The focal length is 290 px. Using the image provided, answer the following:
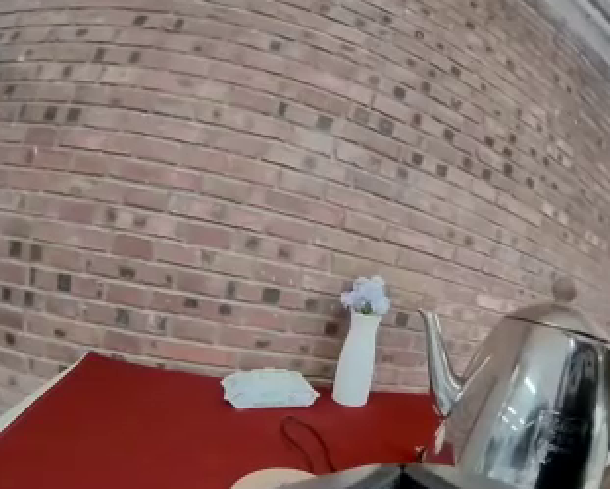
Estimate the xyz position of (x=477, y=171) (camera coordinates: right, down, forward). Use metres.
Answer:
(0.546, -0.265, 0.872)

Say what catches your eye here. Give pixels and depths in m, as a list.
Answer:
- kettle (540,403): 0.133 m

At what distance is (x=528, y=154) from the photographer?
90.6cm

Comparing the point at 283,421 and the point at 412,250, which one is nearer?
the point at 283,421

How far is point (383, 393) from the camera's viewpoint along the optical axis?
2.564 feet

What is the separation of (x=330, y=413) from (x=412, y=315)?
15.26 inches

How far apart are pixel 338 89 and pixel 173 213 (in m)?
0.541

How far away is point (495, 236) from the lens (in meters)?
0.872

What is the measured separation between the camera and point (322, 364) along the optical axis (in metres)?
0.785

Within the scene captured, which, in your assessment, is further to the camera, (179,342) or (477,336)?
(477,336)

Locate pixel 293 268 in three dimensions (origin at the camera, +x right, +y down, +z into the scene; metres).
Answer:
(-0.032, 0.060, 0.789)

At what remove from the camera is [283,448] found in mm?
458

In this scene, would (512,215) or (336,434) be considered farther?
(512,215)

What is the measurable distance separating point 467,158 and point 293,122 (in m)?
0.549

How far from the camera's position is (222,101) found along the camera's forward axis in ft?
2.590

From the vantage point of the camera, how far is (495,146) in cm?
88.8

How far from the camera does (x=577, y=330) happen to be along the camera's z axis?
145 millimetres

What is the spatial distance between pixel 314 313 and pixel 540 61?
1.367 metres
